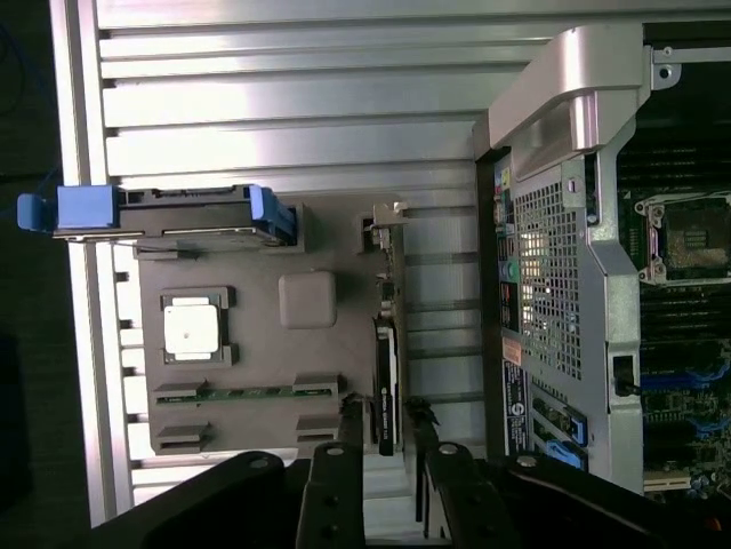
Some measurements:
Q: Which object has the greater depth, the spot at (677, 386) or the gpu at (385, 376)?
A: spot at (677, 386)
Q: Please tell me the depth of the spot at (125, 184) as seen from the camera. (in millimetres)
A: 374
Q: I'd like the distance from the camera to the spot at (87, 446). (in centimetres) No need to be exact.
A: 38
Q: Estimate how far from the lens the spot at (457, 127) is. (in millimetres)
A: 376
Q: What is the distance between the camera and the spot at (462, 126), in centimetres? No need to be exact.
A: 38
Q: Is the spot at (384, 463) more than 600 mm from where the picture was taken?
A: No
